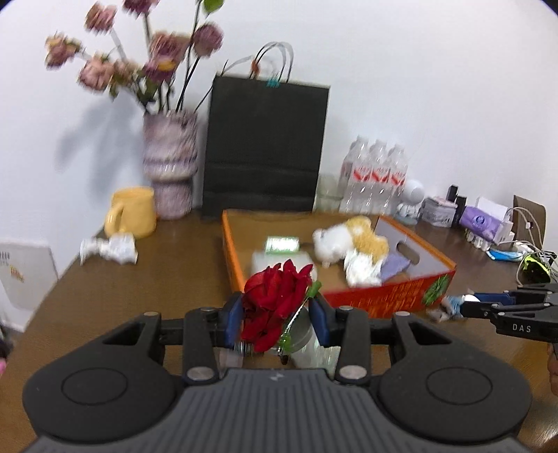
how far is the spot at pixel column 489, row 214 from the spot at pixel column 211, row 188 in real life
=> approx 31.3 in
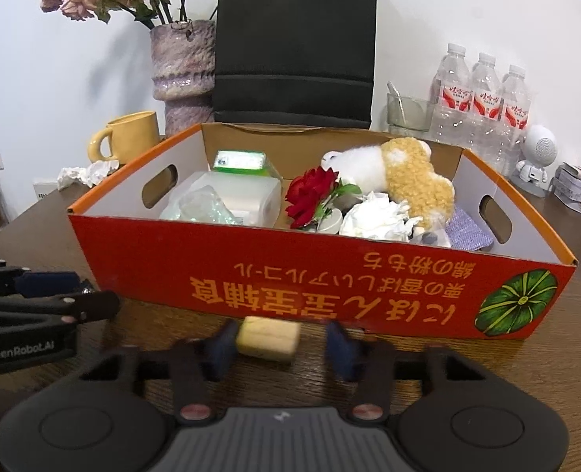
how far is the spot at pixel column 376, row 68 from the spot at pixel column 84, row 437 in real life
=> approx 22.8 in
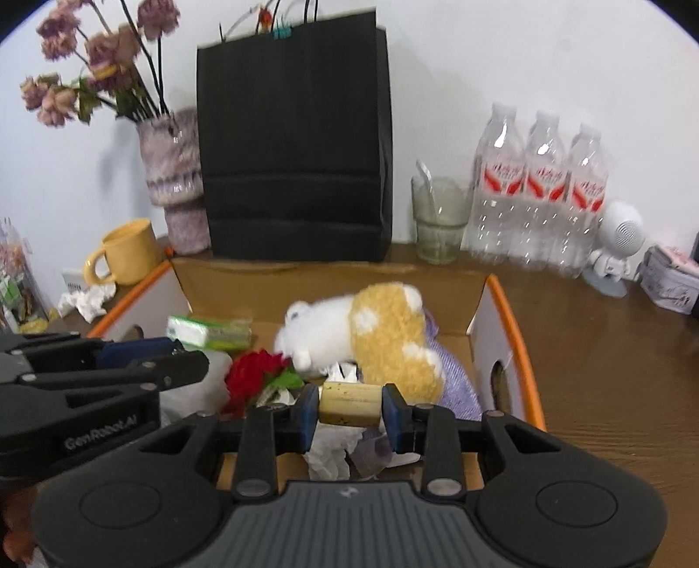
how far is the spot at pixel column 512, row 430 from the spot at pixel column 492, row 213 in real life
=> approx 14.9 in
